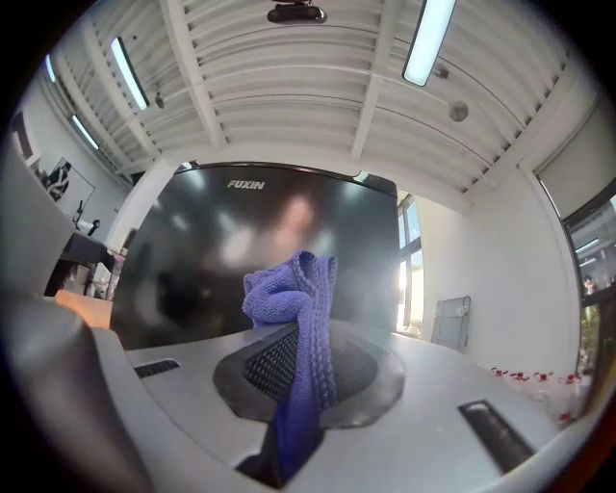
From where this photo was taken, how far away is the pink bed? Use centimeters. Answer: This photo doesn't show any pink bed.
is the cloth closer than 13cm to the camera Answer: Yes.
Range to the surface at <293, 320>? Use centimeters. Answer: 9.7cm.
